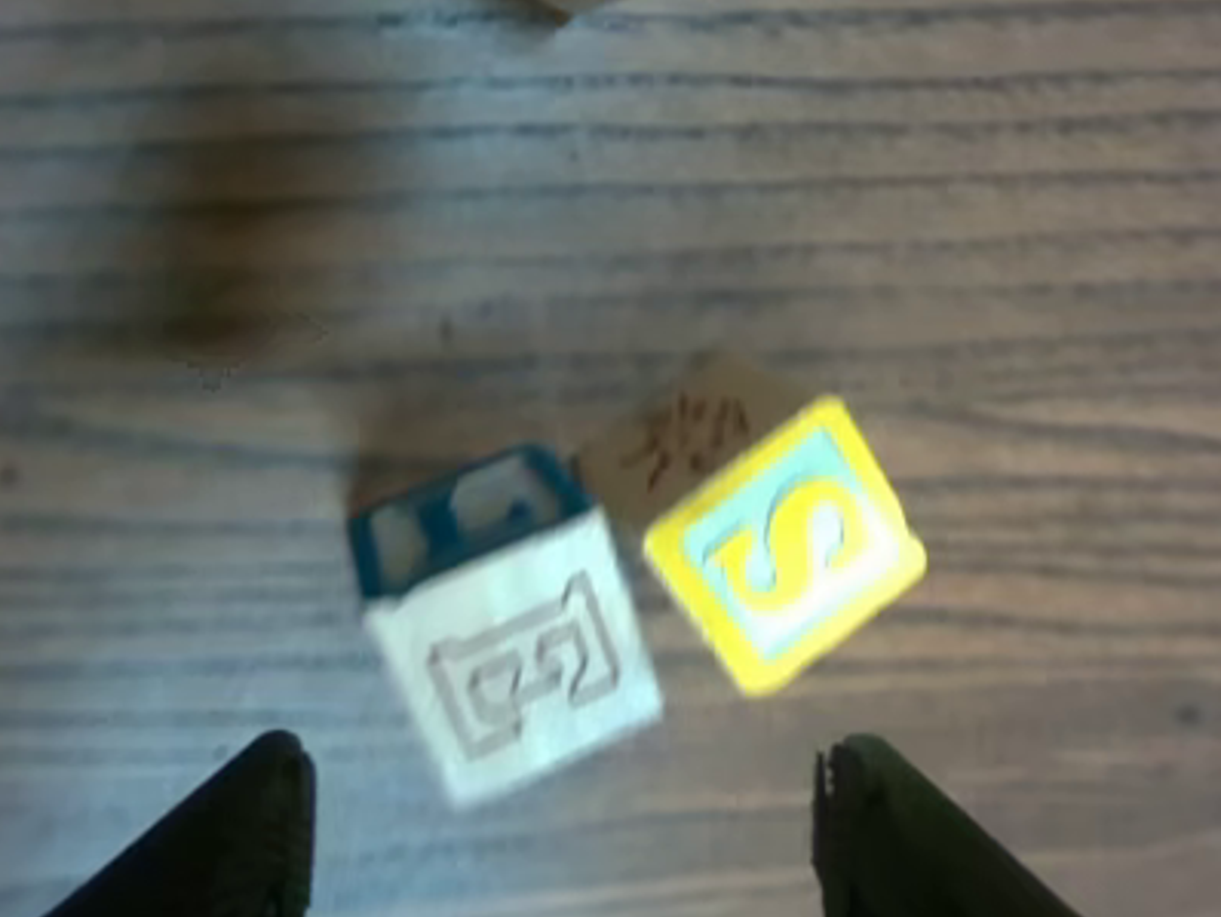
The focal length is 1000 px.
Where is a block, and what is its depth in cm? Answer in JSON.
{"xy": [734, 476], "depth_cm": 11.8}
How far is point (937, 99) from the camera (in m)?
0.143
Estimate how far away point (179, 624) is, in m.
0.139
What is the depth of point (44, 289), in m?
0.123
